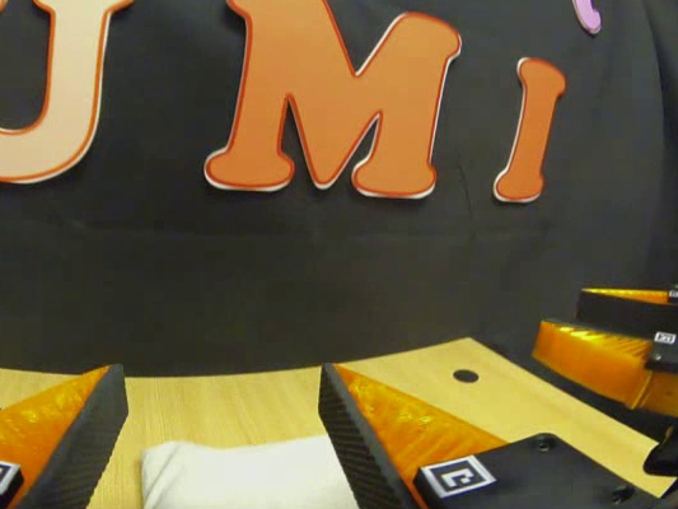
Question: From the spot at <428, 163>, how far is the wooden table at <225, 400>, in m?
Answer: 0.561 meters

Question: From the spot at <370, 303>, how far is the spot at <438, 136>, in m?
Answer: 0.332 meters

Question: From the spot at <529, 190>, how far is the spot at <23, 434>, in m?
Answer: 0.844 meters

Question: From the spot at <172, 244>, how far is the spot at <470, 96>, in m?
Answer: 0.541 meters

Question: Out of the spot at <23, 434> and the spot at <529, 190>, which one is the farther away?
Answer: The spot at <529, 190>

